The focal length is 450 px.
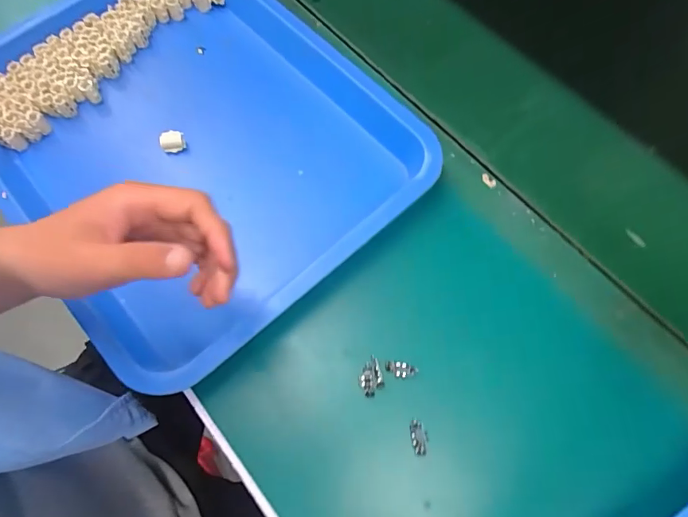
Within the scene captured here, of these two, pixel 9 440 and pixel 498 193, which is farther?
pixel 498 193

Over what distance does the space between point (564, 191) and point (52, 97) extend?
53.8 cm

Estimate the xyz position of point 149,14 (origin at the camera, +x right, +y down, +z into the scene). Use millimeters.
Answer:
(-221, -276, 512)

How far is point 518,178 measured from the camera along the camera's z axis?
1.592 feet

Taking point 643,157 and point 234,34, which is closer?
point 643,157

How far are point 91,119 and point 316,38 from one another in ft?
0.84

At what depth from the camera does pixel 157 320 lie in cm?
38.4

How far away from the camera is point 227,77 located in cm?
52.3

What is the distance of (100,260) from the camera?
0.24m

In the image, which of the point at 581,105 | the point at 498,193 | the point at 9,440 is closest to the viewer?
the point at 9,440

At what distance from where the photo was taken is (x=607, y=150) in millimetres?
489

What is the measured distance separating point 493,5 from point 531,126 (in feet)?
2.25

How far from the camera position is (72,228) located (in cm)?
25.6

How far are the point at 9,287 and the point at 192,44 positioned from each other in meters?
0.36

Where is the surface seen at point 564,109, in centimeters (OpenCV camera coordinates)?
(24.2, -16.4, 50.7)

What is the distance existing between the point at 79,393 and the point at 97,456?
6.3cm

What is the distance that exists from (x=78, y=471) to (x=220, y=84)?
417 mm

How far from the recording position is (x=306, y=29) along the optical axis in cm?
48.9

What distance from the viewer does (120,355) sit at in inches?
13.84

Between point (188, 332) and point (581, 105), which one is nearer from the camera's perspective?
point (188, 332)

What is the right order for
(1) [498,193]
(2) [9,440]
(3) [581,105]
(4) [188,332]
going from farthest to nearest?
(3) [581,105] > (1) [498,193] > (4) [188,332] > (2) [9,440]

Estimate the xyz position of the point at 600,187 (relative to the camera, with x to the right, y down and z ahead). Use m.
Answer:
(0.266, -0.073, 0.479)

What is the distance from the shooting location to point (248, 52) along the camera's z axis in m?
0.52
